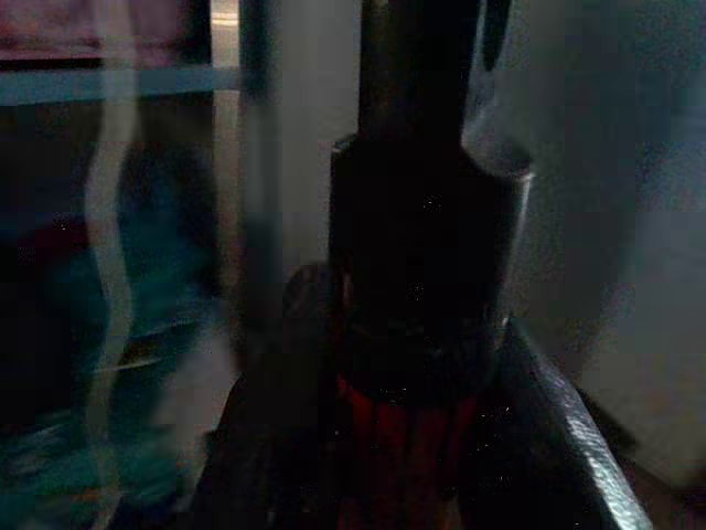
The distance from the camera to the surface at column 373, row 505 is 68 millimeters.
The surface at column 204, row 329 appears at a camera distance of 534 millimeters.
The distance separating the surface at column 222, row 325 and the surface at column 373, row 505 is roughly 507 millimeters.
